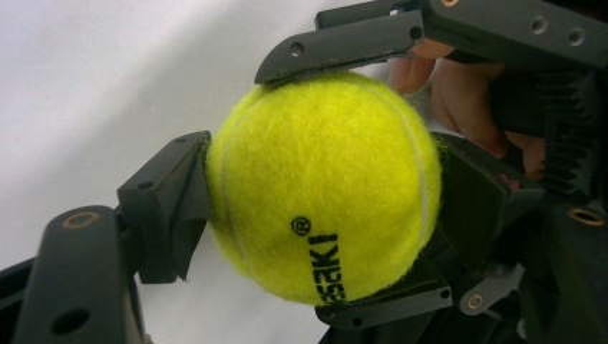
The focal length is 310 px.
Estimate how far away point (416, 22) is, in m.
0.075
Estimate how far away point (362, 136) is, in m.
0.063
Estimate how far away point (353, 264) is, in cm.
6.8
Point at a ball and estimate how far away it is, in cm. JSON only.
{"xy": [316, 165], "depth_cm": 6.1}
